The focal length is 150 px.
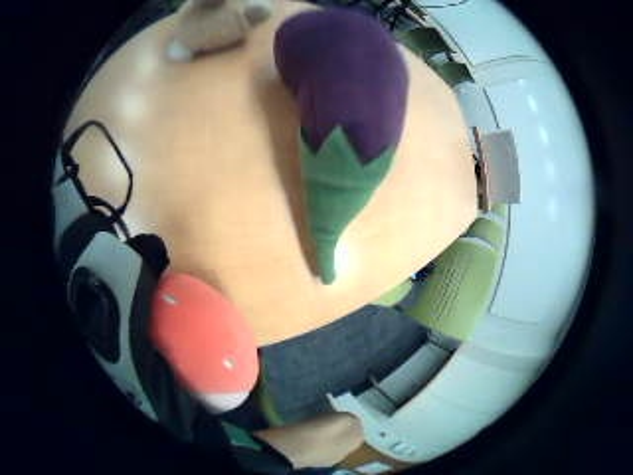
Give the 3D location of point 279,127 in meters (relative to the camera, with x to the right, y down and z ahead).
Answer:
(-0.031, -0.075, 0.095)

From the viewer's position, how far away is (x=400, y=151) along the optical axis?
154mm

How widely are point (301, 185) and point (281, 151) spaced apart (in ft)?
0.096

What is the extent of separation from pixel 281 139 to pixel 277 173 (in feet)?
0.086

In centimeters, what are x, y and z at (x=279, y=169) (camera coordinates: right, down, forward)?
(-3.0, -4.3, 10.2)

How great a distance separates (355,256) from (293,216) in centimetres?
7.2

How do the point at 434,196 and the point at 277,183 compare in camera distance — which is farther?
the point at 434,196

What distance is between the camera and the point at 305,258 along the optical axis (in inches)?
4.87

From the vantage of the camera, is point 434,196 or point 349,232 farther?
point 434,196

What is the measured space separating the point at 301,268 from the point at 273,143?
0.101 meters

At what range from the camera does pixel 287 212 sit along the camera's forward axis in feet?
0.361

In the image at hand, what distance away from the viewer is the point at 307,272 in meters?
0.126

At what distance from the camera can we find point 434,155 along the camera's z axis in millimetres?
191

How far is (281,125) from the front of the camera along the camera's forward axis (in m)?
0.096

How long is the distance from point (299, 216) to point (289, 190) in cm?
2.1

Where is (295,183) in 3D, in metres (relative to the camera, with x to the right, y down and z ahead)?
(-0.019, -0.034, 0.109)

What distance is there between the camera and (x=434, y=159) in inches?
7.53

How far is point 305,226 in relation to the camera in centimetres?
11.9

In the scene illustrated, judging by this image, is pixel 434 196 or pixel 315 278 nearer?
pixel 315 278

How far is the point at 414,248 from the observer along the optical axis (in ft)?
0.613

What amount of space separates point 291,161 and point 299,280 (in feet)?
0.317
